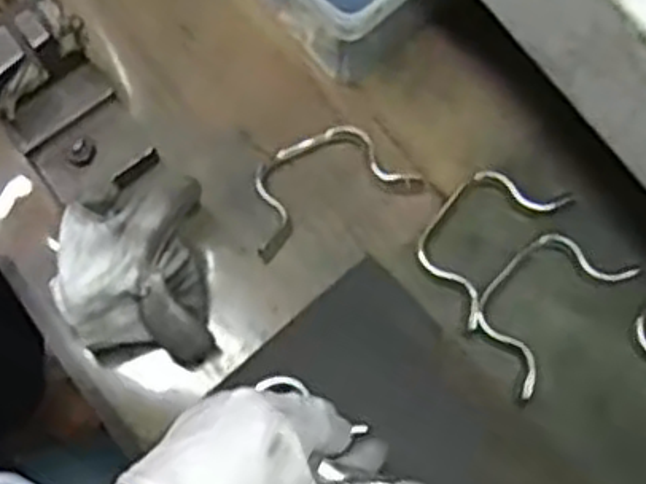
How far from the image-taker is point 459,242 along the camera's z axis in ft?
1.904

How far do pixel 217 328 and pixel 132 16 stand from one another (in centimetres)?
21.0

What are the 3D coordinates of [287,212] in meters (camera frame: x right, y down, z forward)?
(-0.021, -0.017, 0.573)

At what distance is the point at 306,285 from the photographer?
562 millimetres

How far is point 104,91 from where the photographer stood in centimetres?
57.0

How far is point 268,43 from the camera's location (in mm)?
618

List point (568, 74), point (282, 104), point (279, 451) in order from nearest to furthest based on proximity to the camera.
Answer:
point (279, 451) → point (568, 74) → point (282, 104)

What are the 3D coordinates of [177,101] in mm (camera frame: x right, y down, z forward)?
(-89, -86, 608)

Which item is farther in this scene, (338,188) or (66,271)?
(338,188)

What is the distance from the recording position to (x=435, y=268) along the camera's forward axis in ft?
1.842

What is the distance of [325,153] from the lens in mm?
584

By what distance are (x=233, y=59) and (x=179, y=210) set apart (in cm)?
14.3

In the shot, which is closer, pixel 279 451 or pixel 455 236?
pixel 279 451

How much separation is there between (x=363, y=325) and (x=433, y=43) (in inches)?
7.27

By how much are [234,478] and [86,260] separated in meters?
0.150

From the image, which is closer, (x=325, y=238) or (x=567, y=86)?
(x=567, y=86)

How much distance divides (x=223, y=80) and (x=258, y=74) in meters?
0.022

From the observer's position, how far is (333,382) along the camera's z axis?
21.48 inches

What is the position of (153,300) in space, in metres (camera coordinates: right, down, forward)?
(-0.086, 0.030, 0.507)

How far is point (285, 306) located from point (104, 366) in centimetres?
10.7

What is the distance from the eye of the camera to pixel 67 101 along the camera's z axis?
56.7cm

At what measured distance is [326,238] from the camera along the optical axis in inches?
22.53

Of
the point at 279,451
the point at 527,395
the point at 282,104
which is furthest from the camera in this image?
the point at 282,104
